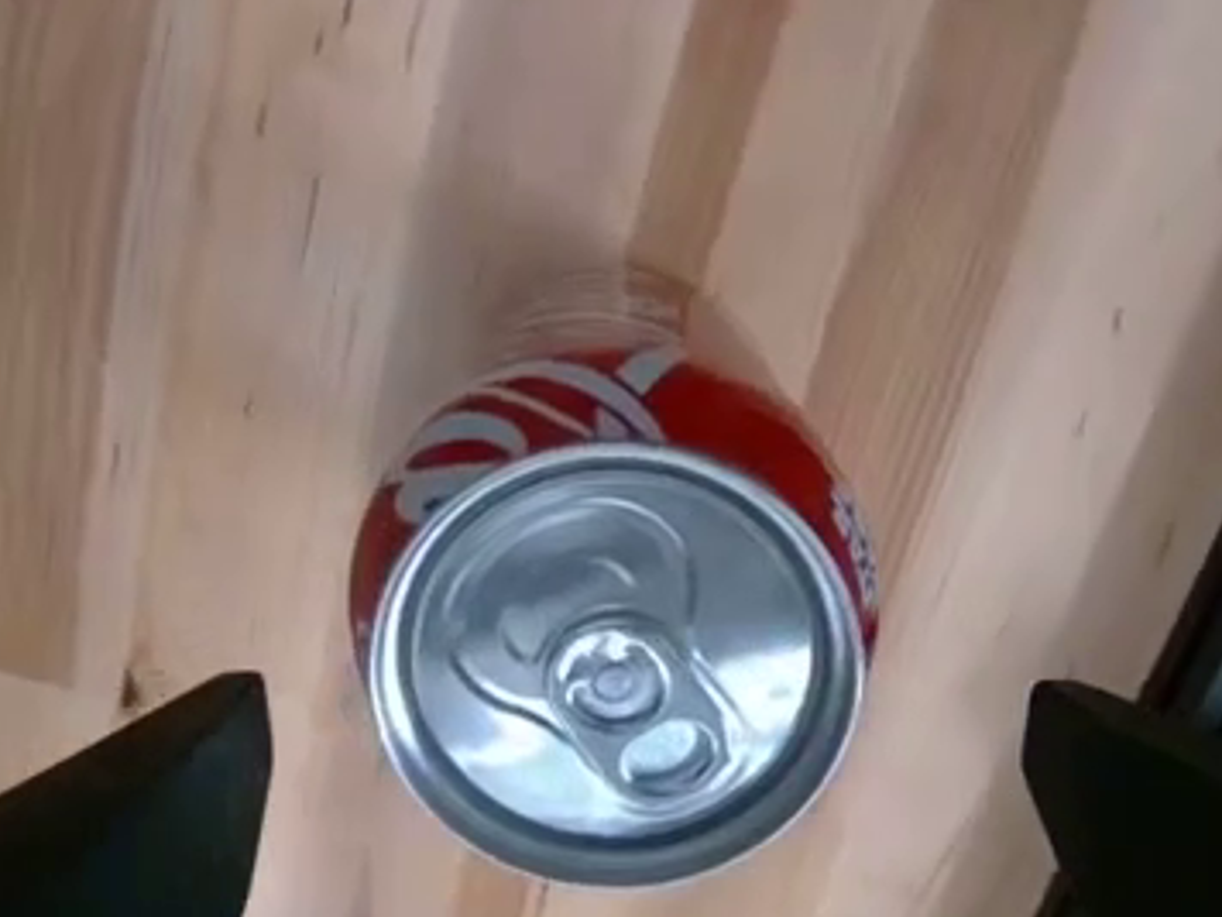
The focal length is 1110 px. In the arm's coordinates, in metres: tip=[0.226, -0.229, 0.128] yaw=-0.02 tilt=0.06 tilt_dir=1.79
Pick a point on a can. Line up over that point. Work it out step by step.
Can: at (612, 568)
Going straight down, the gripper lands at: (670, 671)
Offset right in the image ≈ -0.006 m
Offset up in the image ≈ 0.011 m
Image right, in the arm's axes = (cos(yaw), sin(yaw)) = (cos(-0.02), sin(-0.02)) = (1.000, -0.020)
Image up, in the arm's axes = (-sin(yaw), cos(yaw)) = (0.020, 1.000)
Move = offset right × image right + offset up × image up = -0.006 × (1.000, -0.020) + 0.011 × (0.020, 1.000) = (-0.006, 0.011) m
Goal = tip + move = (0.226, -0.229) + (-0.006, 0.011) = (0.220, -0.218) m
Length of the move = √((-0.006)² + 0.011²) = 0.013 m
Lined up before the move (within 0.02 m)? 0.013 < 0.02, so yes
